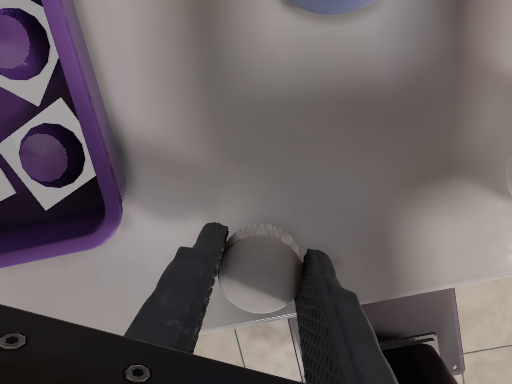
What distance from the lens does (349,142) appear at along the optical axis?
221 mm

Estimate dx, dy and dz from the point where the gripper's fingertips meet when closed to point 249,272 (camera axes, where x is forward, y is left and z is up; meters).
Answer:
(-0.014, 0.006, -0.003)

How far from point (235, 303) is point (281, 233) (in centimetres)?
3.7

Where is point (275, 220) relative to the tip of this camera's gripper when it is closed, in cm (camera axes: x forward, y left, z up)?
(4.9, -0.9, 1.5)

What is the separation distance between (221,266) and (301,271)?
0.115 ft

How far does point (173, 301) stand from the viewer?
10.5cm

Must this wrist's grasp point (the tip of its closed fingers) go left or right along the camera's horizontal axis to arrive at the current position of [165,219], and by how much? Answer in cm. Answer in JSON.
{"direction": "left", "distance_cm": 5.8}

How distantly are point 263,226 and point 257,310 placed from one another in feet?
0.12

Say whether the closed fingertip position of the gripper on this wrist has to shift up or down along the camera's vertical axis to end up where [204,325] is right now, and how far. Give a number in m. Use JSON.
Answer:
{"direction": "down", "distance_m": 0.054}

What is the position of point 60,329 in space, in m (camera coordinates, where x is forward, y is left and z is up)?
(0.068, 0.034, -0.024)

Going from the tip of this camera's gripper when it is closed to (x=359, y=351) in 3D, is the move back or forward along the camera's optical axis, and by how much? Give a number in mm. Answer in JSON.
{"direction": "back", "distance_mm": 77}

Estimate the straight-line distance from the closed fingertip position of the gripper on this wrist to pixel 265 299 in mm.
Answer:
19

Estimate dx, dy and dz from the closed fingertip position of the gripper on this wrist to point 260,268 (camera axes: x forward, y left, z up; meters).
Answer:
(-0.014, 0.001, -0.001)

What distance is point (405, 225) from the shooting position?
0.755ft

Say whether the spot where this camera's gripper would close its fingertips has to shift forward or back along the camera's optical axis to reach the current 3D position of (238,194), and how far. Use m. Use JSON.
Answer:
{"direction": "forward", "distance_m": 0.047}

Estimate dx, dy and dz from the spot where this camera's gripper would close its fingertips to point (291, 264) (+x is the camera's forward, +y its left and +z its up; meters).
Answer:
(-0.015, -0.013, 0.001)

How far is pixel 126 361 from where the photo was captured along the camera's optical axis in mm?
65

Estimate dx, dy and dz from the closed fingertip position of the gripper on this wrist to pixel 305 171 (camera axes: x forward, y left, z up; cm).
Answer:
(4.3, -2.6, 4.4)

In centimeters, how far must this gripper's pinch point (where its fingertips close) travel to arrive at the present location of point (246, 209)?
5.4

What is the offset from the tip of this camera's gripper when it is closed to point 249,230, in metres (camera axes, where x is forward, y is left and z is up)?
(-0.011, 0.006, 0.015)
